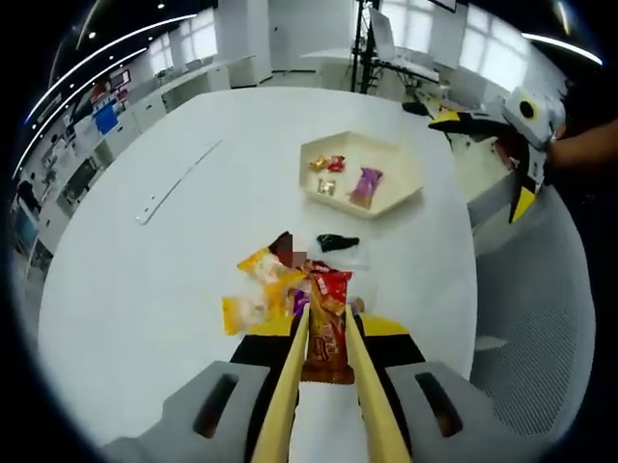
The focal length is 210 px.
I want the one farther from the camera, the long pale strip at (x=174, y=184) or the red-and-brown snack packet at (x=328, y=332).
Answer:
The long pale strip.
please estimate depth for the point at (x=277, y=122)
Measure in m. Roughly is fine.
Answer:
0.48m.
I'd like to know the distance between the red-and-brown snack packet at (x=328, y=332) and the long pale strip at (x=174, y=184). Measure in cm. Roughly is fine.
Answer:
43cm.
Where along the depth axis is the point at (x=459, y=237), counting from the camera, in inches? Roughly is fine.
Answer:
11in.
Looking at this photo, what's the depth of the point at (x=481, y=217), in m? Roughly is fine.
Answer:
0.30m.
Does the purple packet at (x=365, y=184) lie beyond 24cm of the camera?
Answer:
Yes.
